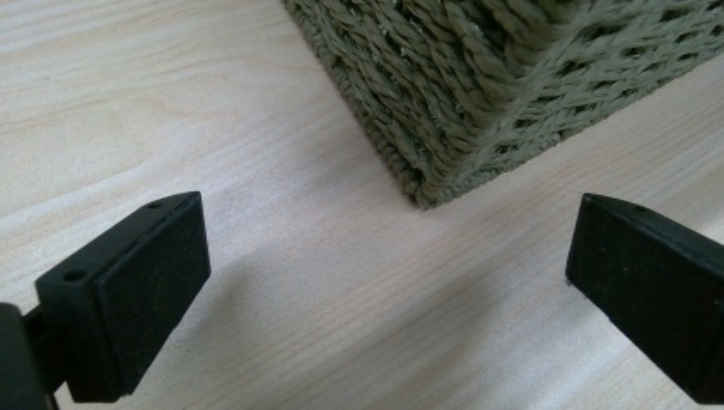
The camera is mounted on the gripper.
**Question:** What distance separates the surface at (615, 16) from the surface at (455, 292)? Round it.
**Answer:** Approx. 8 cm.

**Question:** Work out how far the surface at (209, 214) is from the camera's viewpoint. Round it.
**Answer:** Approx. 11 cm.

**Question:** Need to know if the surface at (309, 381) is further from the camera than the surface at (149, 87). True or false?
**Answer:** False.

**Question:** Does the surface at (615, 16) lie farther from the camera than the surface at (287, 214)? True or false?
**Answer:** False.

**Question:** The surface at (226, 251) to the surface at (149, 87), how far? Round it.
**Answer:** Approx. 7 cm.

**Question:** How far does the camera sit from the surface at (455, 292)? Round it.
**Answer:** Approx. 11 cm.

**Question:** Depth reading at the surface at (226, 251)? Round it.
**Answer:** Approx. 11 cm.

